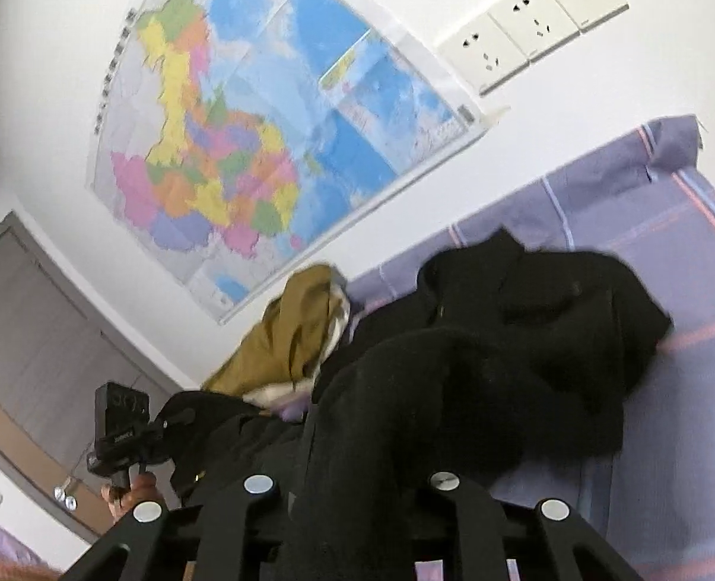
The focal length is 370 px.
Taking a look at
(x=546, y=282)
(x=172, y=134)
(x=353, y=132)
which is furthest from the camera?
(x=172, y=134)

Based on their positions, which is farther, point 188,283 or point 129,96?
point 188,283

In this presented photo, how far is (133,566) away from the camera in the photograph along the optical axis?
0.041 metres

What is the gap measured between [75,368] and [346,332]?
1396mm

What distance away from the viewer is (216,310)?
1065mm

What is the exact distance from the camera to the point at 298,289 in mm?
662

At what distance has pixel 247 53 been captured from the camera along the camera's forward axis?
48.9 centimetres

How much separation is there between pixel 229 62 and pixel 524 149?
49.0 centimetres

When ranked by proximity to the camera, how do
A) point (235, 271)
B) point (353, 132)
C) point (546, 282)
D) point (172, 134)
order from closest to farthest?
1. point (546, 282)
2. point (353, 132)
3. point (172, 134)
4. point (235, 271)

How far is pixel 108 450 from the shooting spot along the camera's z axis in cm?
32.3

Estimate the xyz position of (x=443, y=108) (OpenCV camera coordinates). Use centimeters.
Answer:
(12.1, -25.6, 45.9)

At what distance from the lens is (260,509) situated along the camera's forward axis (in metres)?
0.067

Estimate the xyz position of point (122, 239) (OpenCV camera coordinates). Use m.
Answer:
(-0.774, -0.186, 1.026)

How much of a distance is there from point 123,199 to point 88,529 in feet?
4.504

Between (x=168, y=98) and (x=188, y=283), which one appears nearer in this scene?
(x=168, y=98)

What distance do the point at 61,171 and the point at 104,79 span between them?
0.544 metres

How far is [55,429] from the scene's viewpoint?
1085 mm

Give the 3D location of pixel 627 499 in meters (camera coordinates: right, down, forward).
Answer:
(0.161, 0.117, 0.144)

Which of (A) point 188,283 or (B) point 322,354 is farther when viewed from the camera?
(A) point 188,283

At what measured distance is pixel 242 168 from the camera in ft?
2.171

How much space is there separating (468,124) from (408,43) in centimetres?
14.2

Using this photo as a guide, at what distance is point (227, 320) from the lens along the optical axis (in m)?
1.069

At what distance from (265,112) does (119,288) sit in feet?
3.703
